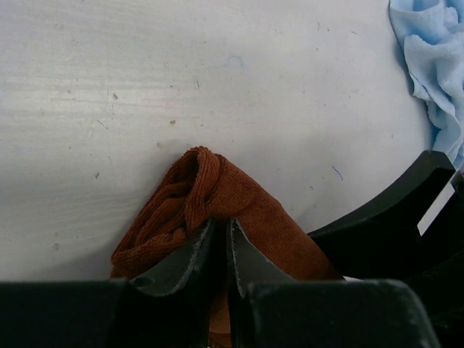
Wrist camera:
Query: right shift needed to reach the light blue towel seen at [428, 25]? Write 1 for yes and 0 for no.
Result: 1
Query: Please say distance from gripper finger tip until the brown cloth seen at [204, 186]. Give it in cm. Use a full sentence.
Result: The Euclidean distance from the gripper fingertips to the brown cloth is 2.1 centimeters.
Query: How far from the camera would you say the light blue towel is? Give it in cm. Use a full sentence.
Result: The light blue towel appears at a camera distance of 32.3 centimeters.
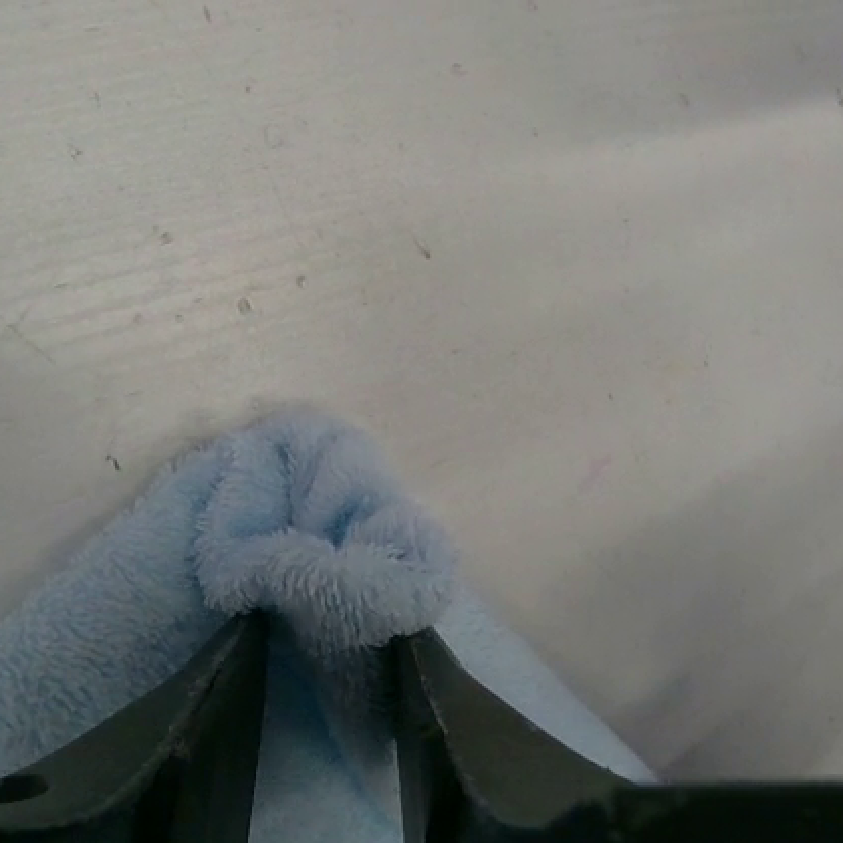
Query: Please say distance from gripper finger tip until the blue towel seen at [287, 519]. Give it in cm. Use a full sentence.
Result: The Euclidean distance from the gripper fingertips to the blue towel is 2.4 centimeters.
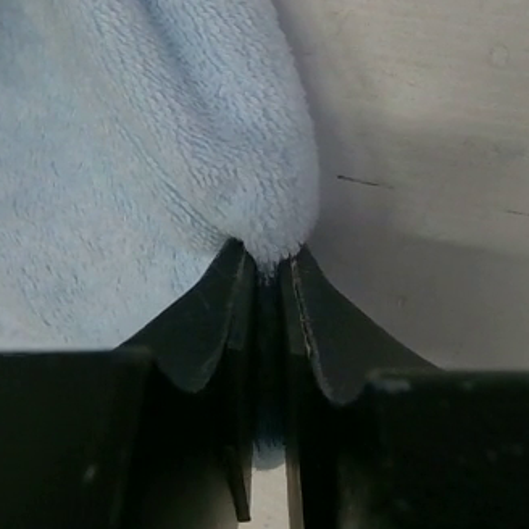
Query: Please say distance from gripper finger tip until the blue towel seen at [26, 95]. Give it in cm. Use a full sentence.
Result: The Euclidean distance from the gripper fingertips to the blue towel is 8.2 centimeters.
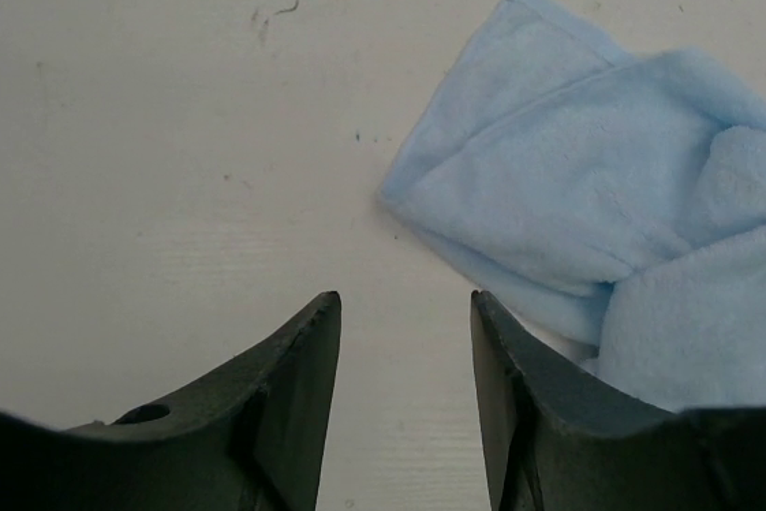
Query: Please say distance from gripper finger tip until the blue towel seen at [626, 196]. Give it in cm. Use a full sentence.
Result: The Euclidean distance from the gripper fingertips to the blue towel is 21.8 centimeters.
